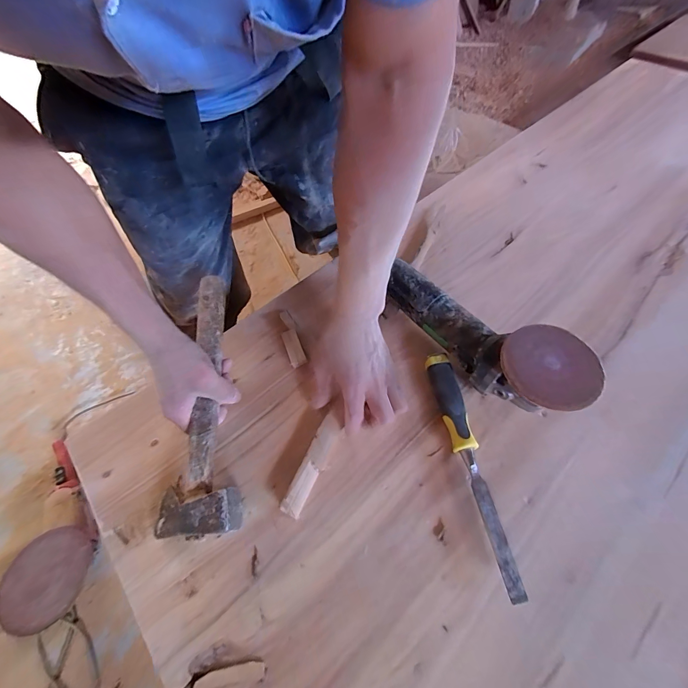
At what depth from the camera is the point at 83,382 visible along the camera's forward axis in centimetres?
113.3

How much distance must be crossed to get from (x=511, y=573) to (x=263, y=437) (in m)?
0.298

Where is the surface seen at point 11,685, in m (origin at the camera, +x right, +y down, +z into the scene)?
(-0.678, 0.696, 0.695)

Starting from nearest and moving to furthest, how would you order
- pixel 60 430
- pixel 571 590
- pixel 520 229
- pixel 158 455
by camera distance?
1. pixel 571 590
2. pixel 158 455
3. pixel 520 229
4. pixel 60 430

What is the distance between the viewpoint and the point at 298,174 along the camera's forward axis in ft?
1.747

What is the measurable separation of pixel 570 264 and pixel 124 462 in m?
0.713

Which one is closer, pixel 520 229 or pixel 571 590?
pixel 571 590

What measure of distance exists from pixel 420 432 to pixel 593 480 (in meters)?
0.190

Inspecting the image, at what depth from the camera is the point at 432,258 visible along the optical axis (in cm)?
58.3

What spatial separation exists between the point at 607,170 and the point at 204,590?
944 mm

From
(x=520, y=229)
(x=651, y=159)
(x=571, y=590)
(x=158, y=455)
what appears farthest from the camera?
(x=651, y=159)

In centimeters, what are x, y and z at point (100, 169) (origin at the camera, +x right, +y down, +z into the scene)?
(-30.7, -21.9, 42.9)

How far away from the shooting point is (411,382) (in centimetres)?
45.8

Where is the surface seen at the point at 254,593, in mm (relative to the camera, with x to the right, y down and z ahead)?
(-89, 249, 340)

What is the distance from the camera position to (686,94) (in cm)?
87.1

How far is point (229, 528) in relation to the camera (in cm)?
34.1

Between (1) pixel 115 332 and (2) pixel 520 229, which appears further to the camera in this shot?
(1) pixel 115 332

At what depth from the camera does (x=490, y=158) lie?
2.376ft

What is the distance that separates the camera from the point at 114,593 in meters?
0.788

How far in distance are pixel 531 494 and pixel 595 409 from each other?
135 millimetres

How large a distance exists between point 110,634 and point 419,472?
84.3 centimetres

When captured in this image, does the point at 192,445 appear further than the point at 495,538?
Yes

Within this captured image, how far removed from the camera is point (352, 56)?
0.251 m
